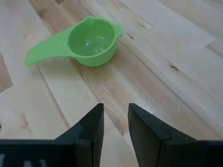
What's the planar correction from the current tool axis to the green cup at (91, 43)?
Answer:
Left 27 mm and up 36 mm.
How far does the arm still need to advance before the fingertips are even with the green cup at (91, 43)?
Answer:
130 mm.
